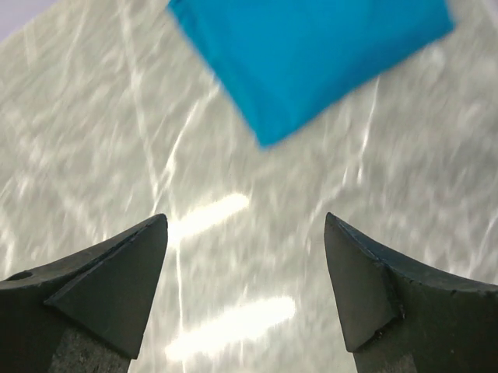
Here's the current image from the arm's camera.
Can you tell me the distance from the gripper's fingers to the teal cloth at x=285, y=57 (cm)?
23.8 centimeters
